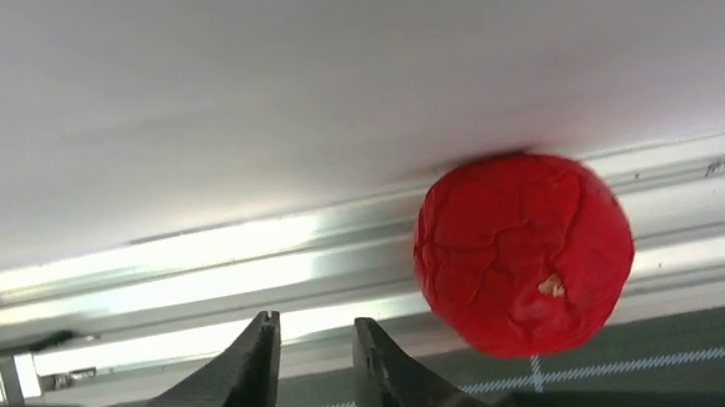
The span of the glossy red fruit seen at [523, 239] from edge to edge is 6.2 cm.
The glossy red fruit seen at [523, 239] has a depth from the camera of 13.7 cm.
